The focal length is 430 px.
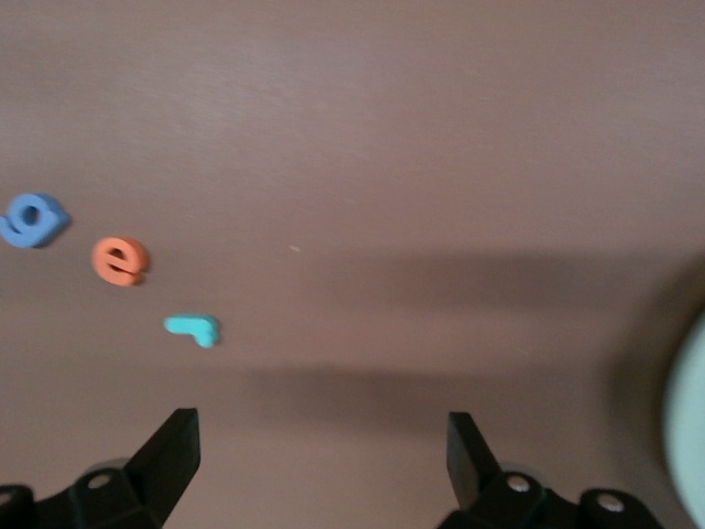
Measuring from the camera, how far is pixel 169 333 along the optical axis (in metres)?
0.244

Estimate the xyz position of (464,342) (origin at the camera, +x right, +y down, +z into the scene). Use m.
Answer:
(0.059, 0.041, 0.231)

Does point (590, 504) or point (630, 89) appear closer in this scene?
point (590, 504)

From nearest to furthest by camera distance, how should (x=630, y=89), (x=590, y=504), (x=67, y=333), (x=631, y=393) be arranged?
(x=590, y=504) → (x=630, y=89) → (x=631, y=393) → (x=67, y=333)

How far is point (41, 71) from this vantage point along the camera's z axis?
222 mm

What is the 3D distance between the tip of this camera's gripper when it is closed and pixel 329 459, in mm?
101

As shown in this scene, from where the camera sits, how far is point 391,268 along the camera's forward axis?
0.227 m

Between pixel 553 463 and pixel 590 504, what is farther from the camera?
pixel 553 463

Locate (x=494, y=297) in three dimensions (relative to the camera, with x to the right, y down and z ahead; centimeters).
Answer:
(7.4, 1.6, 22.6)

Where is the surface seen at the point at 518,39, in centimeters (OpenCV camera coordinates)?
(7.8, -10.9, 20.2)

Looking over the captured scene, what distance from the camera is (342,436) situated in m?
0.247

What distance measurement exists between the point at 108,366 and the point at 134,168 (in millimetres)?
118

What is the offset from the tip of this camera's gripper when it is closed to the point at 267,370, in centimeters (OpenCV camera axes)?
(-3.9, 0.0, 7.9)

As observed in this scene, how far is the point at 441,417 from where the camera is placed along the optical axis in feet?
0.787

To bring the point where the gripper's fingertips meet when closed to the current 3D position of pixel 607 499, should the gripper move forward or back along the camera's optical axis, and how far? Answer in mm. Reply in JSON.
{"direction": "back", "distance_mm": 68}

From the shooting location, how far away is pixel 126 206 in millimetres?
232

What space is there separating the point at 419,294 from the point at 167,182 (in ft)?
0.484

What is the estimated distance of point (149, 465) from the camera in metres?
0.114

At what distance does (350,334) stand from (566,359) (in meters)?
0.117

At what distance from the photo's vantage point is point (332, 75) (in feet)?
0.695

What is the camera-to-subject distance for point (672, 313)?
21.9 cm

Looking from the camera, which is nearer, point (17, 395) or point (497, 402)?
point (497, 402)

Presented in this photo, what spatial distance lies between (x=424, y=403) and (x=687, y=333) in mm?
142

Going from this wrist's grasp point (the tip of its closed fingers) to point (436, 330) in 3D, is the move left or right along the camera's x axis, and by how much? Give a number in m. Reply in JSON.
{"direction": "right", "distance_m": 0.055}

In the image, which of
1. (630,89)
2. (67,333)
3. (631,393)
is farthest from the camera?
(67,333)

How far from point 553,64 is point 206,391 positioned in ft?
0.832

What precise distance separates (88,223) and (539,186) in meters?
0.242
